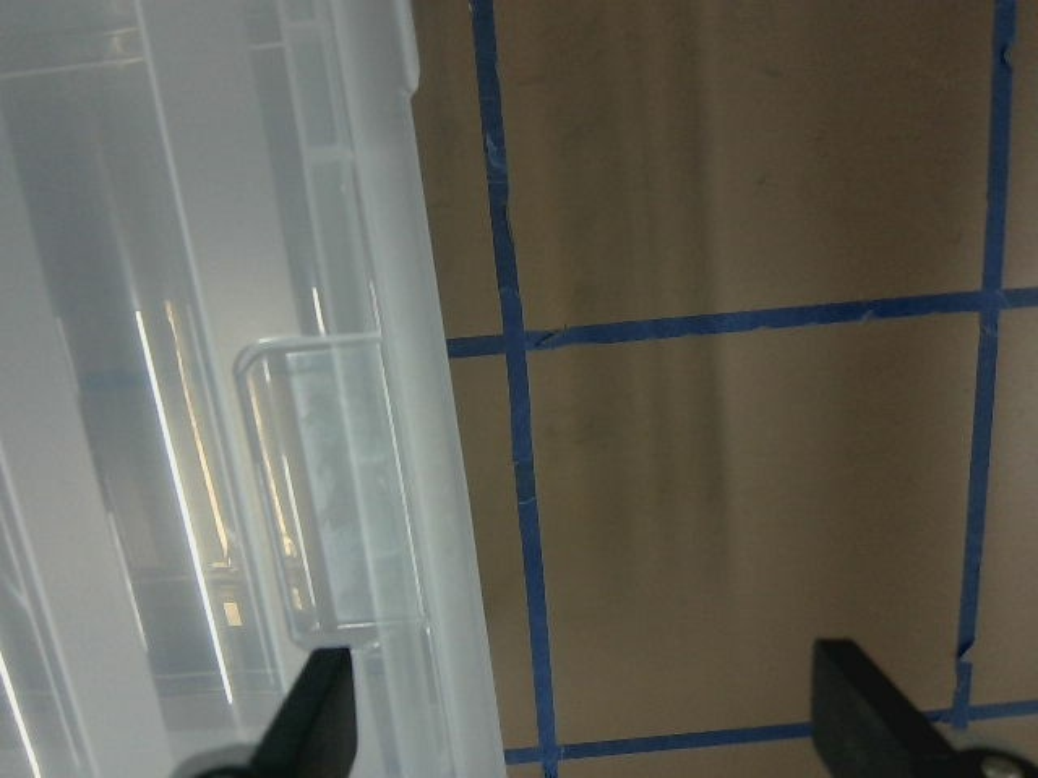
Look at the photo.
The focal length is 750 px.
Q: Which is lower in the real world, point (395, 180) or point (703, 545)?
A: Point (703, 545) is lower.
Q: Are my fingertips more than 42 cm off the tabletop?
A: no
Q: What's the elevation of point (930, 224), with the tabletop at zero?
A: Its height is 0 cm.
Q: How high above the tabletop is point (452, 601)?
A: Its height is 17 cm.
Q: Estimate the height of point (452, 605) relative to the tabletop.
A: It's 17 cm up.
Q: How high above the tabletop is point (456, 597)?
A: It's 17 cm up.
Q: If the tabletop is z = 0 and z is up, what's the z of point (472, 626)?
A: It's 17 cm up.
